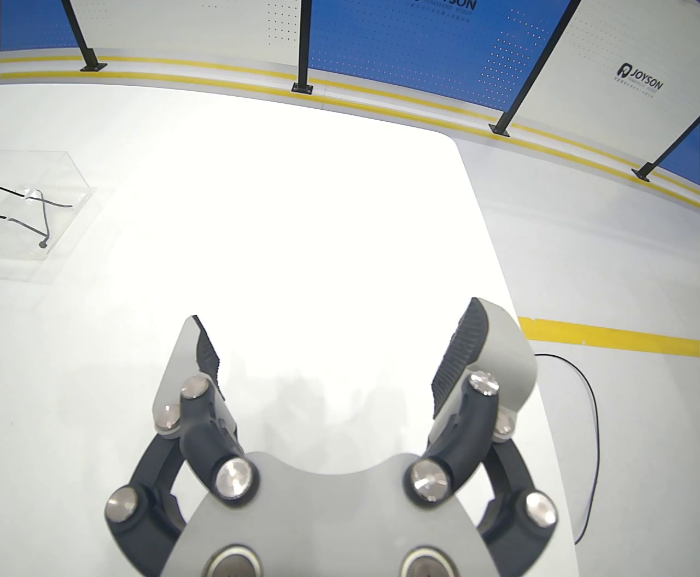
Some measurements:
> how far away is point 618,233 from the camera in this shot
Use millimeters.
1559 mm
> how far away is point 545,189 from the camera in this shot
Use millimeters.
1690 mm
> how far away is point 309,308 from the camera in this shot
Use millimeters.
219 mm
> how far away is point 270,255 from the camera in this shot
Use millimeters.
242 mm
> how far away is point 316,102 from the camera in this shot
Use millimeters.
1807 mm
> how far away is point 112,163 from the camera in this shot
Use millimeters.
283 mm
